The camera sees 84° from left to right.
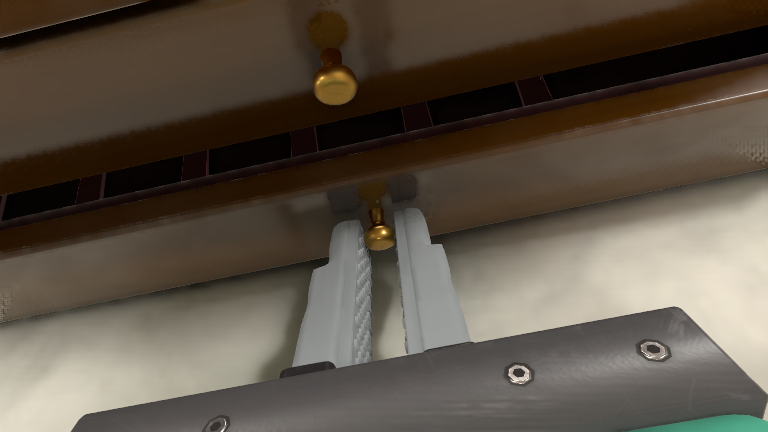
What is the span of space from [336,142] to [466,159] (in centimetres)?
8.5

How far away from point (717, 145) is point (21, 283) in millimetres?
269

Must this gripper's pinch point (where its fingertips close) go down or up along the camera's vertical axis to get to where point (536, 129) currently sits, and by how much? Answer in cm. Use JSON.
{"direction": "up", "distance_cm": 3.6}

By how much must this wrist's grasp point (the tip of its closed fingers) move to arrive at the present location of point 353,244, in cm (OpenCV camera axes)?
(-0.9, 0.1, -2.1)

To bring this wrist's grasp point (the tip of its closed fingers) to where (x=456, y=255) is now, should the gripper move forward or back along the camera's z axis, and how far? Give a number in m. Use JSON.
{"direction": "forward", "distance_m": 0.024}

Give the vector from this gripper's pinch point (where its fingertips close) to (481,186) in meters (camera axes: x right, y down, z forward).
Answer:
(0.036, -0.019, -0.008)

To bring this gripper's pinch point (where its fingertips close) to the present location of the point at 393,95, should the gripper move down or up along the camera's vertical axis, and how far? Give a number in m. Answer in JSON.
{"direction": "up", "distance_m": 0.047}

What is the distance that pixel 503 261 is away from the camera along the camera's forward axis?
0.18m

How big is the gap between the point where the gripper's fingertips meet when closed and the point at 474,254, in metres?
0.05

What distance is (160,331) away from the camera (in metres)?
0.19

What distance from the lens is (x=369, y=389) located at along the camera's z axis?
72 mm

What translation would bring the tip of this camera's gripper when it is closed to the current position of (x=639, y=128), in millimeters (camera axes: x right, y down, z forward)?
(82, -36, -27)

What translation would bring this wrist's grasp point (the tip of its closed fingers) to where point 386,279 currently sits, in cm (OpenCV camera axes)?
(0.2, 2.0, 2.4)

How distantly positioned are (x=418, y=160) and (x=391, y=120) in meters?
0.07

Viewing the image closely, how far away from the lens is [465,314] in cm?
17.7

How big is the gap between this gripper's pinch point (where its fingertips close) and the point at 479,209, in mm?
42

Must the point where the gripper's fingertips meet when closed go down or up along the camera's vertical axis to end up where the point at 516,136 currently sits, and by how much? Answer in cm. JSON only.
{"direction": "up", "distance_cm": 3.4}

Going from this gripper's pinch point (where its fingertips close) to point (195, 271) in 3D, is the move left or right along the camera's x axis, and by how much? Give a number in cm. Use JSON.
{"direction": "left", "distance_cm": 8.1}

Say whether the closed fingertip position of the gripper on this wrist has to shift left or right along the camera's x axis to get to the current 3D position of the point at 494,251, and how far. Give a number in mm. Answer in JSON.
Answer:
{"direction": "right", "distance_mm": 49}

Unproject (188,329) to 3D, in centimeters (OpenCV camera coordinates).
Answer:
(-8.7, 5.1, 19.3)
